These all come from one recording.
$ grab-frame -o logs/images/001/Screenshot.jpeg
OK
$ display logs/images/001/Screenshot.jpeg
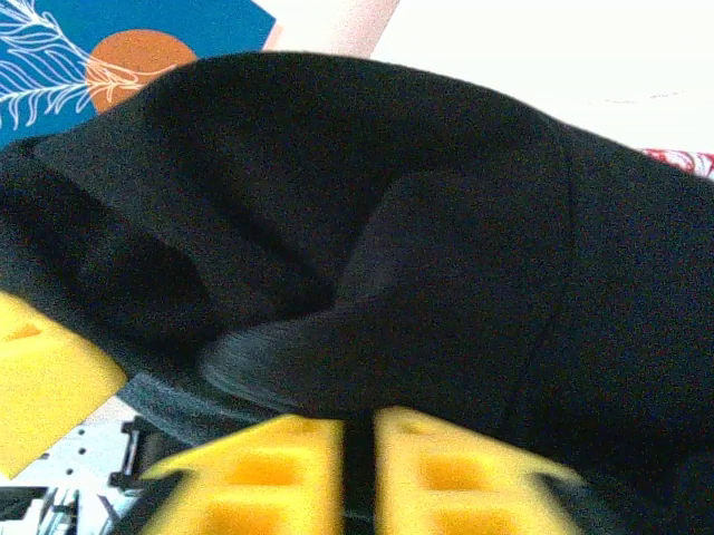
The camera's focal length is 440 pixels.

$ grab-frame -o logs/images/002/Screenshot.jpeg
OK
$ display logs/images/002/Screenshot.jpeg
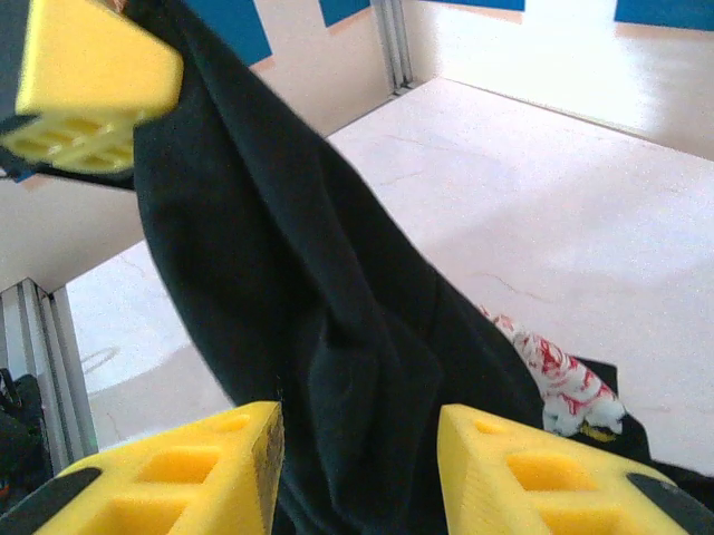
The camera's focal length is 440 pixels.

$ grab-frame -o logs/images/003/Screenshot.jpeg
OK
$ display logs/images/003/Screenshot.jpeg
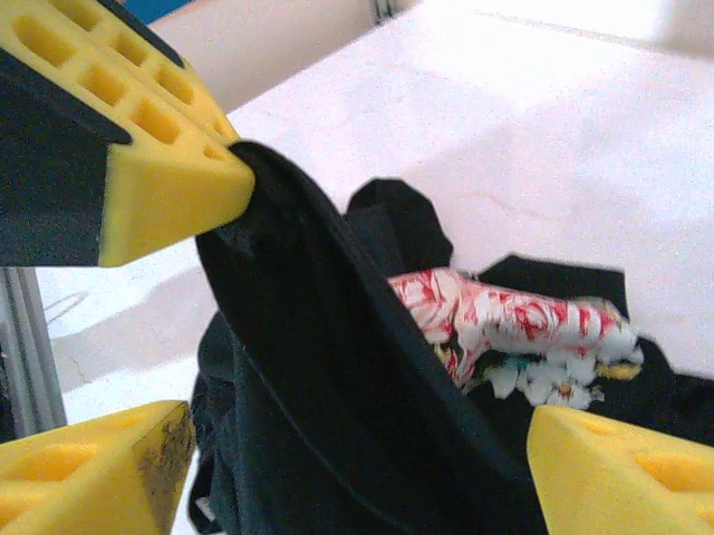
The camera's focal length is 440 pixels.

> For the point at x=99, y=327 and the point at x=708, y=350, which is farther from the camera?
point at x=99, y=327
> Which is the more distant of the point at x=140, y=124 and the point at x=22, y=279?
point at x=22, y=279
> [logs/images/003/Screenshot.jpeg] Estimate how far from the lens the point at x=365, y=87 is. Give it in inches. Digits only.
23.4
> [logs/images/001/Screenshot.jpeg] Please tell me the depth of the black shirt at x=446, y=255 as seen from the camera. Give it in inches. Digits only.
4.3
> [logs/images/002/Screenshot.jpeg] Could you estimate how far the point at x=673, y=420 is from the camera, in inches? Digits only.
12.5
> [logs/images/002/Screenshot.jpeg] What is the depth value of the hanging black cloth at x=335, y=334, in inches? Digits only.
4.7
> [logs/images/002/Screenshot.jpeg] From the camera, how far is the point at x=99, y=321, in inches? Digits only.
21.4
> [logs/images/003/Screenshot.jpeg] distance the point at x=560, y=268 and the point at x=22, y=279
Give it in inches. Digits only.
22.7
